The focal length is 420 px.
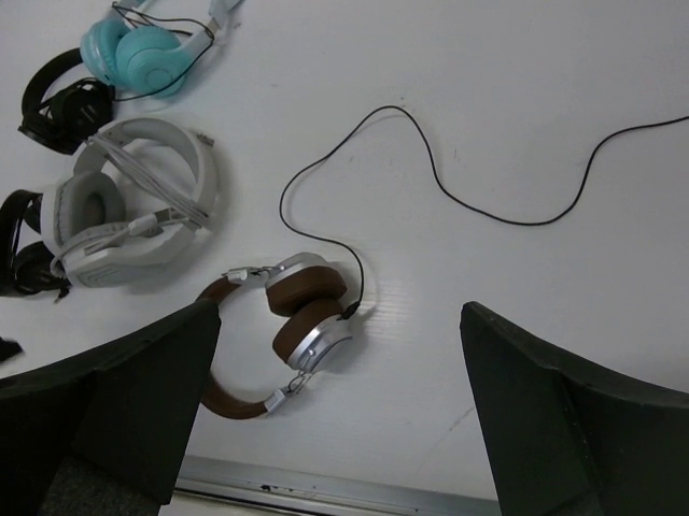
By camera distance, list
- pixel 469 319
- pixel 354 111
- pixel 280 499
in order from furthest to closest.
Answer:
pixel 354 111 > pixel 280 499 > pixel 469 319

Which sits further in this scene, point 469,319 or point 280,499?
point 280,499

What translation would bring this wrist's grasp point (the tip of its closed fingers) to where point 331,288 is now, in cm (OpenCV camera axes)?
(-1.6, 1.3, 26.0)

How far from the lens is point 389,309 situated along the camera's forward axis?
0.440 m

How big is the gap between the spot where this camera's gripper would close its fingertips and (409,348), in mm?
294

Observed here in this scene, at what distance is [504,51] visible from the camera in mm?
456

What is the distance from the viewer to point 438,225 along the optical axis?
441mm

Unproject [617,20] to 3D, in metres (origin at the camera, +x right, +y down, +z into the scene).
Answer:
(0.270, -0.240, 0.428)

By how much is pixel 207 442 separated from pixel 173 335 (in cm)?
42.2

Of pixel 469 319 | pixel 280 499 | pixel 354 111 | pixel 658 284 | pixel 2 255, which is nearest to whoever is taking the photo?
pixel 469 319

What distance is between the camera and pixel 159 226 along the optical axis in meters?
0.461

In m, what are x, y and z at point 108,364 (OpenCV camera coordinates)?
(-0.050, 0.022, 0.085)

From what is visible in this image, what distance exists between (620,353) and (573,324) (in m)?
0.045

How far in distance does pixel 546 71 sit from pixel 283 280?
347 millimetres

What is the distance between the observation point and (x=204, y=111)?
1.829 ft

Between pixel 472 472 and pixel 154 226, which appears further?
pixel 154 226

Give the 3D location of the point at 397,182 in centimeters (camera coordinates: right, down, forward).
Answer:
(4.8, -8.0, 46.2)

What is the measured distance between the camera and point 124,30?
554 mm

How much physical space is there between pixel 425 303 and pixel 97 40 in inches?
20.60

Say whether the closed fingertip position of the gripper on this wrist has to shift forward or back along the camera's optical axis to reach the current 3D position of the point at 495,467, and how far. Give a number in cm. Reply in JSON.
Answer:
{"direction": "back", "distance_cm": 3.6}

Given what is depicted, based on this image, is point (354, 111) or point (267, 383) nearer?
point (267, 383)

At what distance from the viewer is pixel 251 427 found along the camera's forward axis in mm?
459

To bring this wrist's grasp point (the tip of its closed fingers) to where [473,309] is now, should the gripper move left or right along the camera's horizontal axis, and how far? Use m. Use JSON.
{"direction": "right", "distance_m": 0.044}

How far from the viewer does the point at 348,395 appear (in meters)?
0.436

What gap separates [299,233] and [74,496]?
1.357 ft

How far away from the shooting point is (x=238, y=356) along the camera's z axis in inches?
18.84

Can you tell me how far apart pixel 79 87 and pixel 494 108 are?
53.6 cm
